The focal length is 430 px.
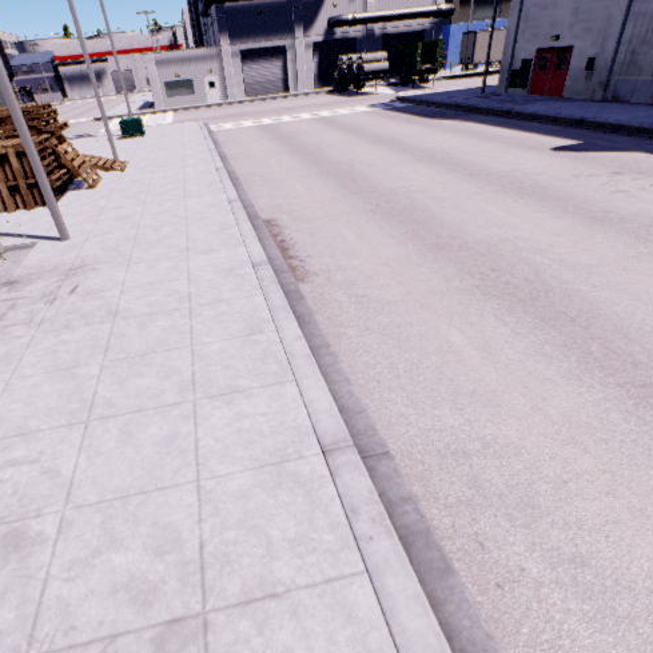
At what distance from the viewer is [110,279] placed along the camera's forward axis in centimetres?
817

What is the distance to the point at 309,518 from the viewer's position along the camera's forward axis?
11.7 ft

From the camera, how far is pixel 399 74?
53787 mm

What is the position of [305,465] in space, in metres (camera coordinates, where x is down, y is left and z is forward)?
(1.36, 0.22, 4.06)

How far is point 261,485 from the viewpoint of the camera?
12.7 feet

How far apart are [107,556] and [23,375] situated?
3.48m

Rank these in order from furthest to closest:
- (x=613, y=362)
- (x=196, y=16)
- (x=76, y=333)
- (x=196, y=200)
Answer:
(x=196, y=16)
(x=196, y=200)
(x=76, y=333)
(x=613, y=362)

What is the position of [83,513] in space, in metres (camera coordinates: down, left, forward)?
(1.72, 2.24, 3.60)

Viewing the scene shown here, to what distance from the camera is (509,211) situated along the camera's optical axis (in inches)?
437

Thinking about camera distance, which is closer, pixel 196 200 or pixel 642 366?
pixel 642 366

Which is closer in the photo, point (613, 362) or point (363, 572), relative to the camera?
point (363, 572)

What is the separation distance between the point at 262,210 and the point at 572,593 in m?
11.3

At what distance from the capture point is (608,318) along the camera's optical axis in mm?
6697

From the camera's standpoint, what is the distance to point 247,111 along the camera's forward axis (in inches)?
1535

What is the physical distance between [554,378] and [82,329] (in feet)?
22.4

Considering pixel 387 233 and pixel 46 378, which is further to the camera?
pixel 387 233

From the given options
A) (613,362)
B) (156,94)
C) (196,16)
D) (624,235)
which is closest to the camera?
(613,362)

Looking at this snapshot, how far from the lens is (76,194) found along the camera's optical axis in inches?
582

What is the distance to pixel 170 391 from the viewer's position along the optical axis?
5.10 metres

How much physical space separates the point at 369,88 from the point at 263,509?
176ft

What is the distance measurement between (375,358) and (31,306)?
622 centimetres

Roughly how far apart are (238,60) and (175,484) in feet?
176

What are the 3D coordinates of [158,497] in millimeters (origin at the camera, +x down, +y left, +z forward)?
(1608, 1584, 3749)
